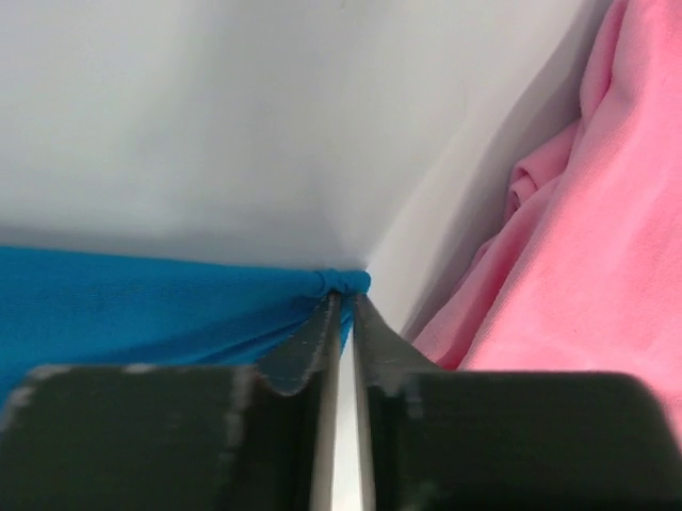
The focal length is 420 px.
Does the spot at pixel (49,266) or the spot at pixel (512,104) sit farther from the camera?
The spot at pixel (512,104)
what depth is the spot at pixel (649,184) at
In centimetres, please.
14.2 centimetres
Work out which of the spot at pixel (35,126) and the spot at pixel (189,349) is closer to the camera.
The spot at pixel (35,126)
